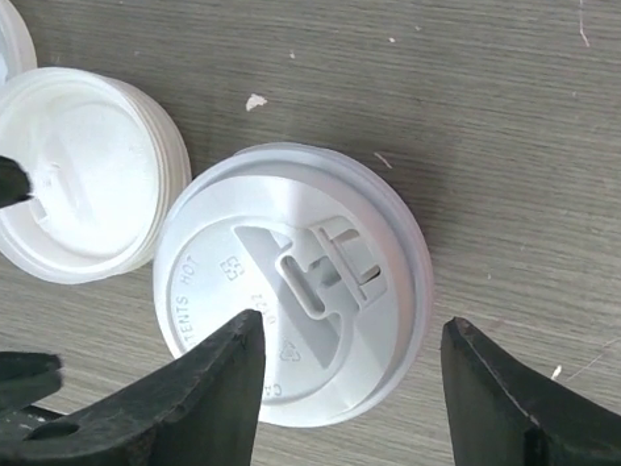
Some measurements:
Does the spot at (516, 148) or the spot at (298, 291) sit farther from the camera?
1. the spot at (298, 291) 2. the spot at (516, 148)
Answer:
2.
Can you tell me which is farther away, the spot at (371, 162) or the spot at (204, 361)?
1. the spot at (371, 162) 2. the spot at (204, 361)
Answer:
1.
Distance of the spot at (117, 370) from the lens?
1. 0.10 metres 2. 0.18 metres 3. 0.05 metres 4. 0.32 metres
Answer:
4.
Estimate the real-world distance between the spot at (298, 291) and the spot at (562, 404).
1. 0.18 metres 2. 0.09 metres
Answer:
2.
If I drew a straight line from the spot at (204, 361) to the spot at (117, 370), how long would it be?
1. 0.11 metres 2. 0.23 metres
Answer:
2.
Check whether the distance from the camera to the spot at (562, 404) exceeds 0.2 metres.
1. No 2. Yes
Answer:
1.
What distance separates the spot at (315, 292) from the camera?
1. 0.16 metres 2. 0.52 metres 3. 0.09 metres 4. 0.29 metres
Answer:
1.
